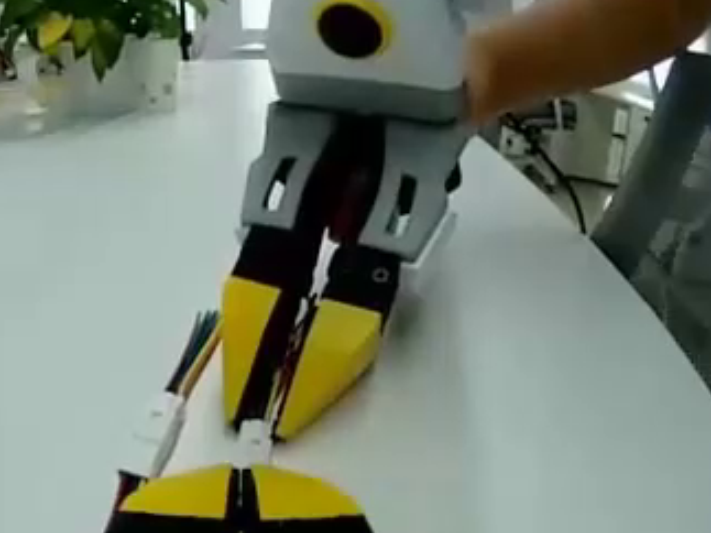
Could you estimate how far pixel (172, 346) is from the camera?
18.0 centimeters
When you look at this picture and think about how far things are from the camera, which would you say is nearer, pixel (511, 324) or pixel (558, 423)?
Pixel (558, 423)
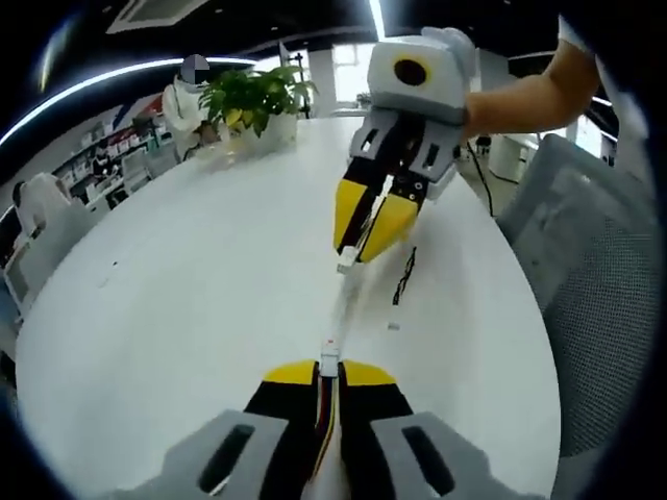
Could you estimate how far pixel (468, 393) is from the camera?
10.5 centimeters
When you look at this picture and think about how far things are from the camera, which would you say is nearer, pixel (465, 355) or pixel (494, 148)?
Pixel (465, 355)
